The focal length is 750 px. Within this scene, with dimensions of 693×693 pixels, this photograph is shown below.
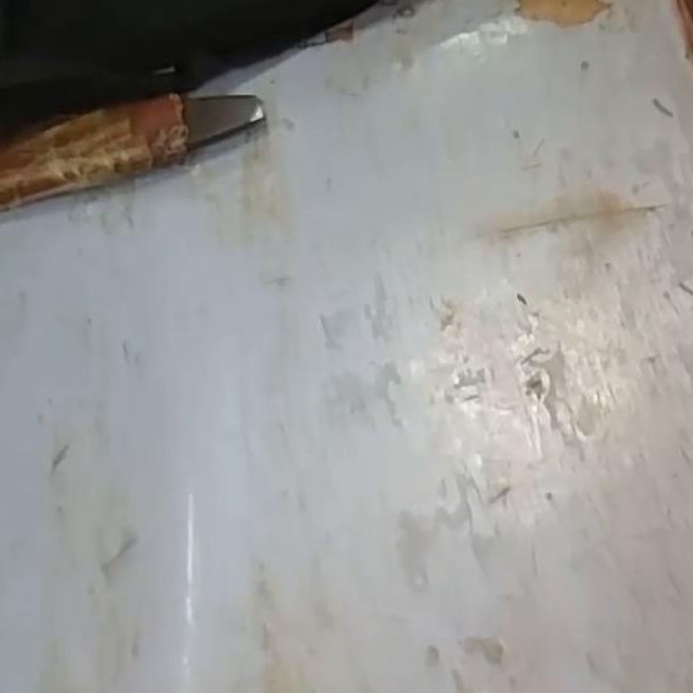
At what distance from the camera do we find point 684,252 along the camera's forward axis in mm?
274

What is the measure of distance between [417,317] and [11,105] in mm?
195

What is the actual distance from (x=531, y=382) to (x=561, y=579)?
0.217 ft

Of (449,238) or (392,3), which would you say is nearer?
(449,238)

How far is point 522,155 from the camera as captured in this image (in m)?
0.302

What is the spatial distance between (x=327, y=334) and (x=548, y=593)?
0.395 ft

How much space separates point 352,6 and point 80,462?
22.4 centimetres

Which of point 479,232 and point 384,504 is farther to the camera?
point 479,232

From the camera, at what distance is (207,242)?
1.044ft

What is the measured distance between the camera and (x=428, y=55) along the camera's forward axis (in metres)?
0.327

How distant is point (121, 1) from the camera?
1.085ft

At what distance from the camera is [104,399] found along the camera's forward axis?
302 millimetres

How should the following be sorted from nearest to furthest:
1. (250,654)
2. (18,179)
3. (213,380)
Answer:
(250,654) → (213,380) → (18,179)

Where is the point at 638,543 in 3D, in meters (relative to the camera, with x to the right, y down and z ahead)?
(0.097, 0.064, 0.246)

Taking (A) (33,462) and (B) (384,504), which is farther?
(A) (33,462)

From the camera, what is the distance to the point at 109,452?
294 mm

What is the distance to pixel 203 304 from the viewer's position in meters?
0.308

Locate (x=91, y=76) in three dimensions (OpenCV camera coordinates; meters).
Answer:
(-0.109, -0.119, 0.337)

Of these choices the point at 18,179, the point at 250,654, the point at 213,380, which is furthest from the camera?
the point at 18,179

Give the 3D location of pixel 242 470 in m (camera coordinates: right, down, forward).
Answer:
(-0.034, 0.041, 0.281)

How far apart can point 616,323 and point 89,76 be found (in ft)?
0.811

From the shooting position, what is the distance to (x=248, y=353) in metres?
0.297

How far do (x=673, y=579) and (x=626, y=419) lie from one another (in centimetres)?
5.3
